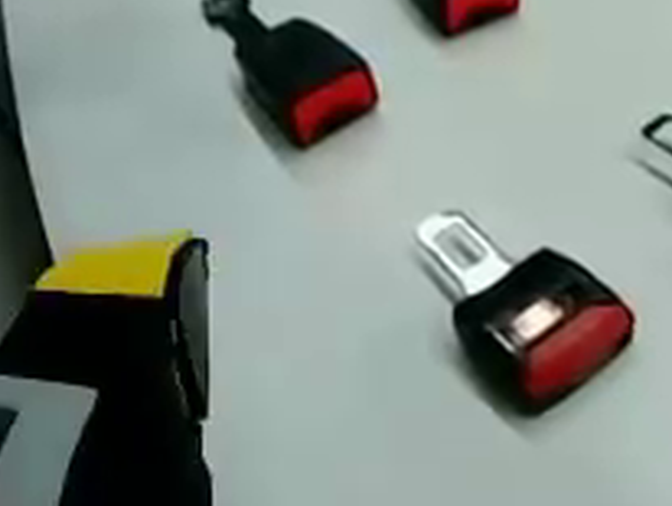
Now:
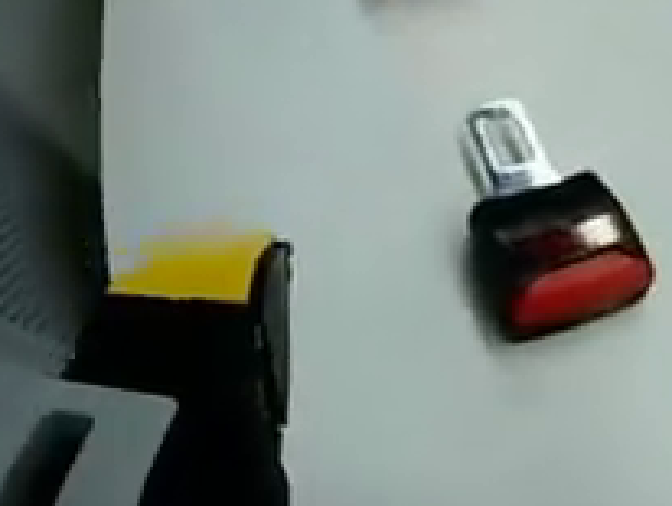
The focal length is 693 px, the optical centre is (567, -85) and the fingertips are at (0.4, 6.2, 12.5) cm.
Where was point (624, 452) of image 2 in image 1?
[669, 476]
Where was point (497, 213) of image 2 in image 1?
[478, 309]
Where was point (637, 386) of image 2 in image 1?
[652, 421]
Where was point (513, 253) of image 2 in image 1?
[503, 338]
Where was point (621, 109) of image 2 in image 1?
[548, 188]
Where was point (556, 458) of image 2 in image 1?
[611, 502]
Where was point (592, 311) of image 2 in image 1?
[592, 366]
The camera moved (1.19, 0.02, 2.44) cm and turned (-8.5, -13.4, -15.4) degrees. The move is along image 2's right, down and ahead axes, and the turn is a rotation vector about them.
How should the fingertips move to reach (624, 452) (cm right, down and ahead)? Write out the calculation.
Match in image 1: (669, 476)
Lens distortion: too large to triangulate
Depth by eye ≈ 16.7 cm
Right of the camera ≈ 1.8 cm
Down from the camera ≈ 16.7 cm
From the fingertips = (right, down, depth) − fingertips = (1.8, 16.7, 16.7) − (0.4, 6.2, 12.5) = (1.4, 10.5, 4.2) cm
Would the fingertips close on that exact spot? no
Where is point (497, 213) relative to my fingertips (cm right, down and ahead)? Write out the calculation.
Match in image 1: (478, 309)
Lens distortion: too large to triangulate
Depth by eye ≈ 20.7 cm
Right of the camera ≈ -2.2 cm
Down from the camera ≈ 9.6 cm
From the fingertips = (right, down, depth) − fingertips = (-2.2, 9.6, 20.7) − (0.4, 6.2, 12.5) = (-2.6, 3.4, 8.2) cm
Would the fingertips close on that exact spot? no
